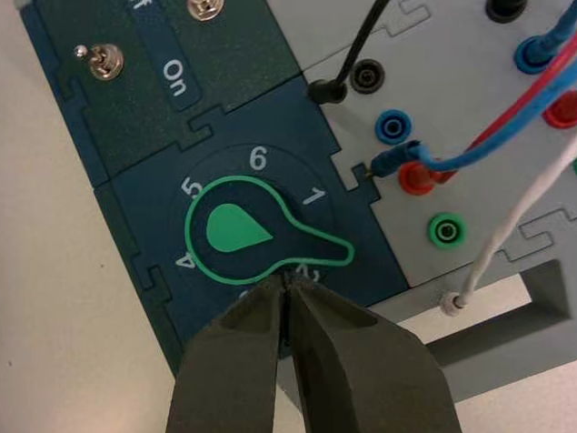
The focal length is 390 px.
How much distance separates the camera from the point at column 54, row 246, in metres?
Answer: approximately 0.274 metres
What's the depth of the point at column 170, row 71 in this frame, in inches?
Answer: approximately 6.7 inches
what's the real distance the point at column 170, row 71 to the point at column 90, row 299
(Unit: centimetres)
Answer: approximately 18.4 centimetres
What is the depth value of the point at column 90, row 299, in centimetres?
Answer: approximately 27.0 centimetres
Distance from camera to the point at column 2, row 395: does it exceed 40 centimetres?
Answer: no
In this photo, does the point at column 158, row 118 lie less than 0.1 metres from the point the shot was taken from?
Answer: no
